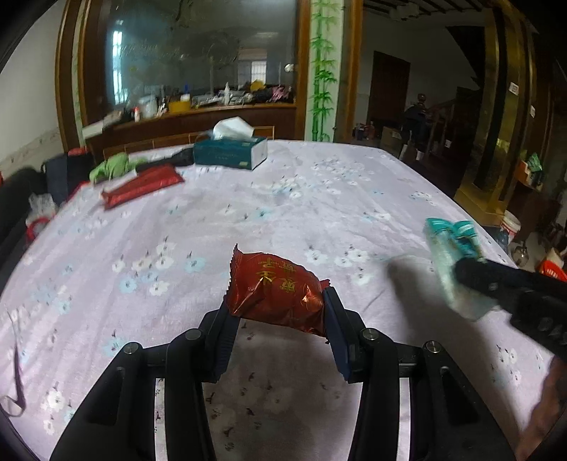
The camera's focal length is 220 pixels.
Q: Give me the depth of point (x=416, y=82).
1. 190.1 cm
2. 65.1 cm
3. 111.3 cm
4. 324.8 cm
A: 4. 324.8 cm
Q: Compute the depth difference, point (x=286, y=158) minus point (x=237, y=374).
1. 68.3 cm
2. 35.7 cm
A: 2. 35.7 cm
Q: Distance between point (x=435, y=161) and point (x=254, y=421) please
1. 342.4 cm
2. 199.3 cm
3. 588.4 cm
A: 1. 342.4 cm
Q: Camera-to-point (x=399, y=198) range?
1. 84.3 cm
2. 23.5 cm
3. 35.9 cm
4. 55.0 cm
A: 3. 35.9 cm
Q: What's the distance from my viewpoint to point (x=435, y=161)?
1. 242.9 cm
2. 64.1 cm
3. 99.9 cm
4. 155.8 cm
A: 1. 242.9 cm
Q: From the viewpoint of this shot, is point (x=254, y=421) under 6 cm away?
1. Yes
2. No
A: 2. No
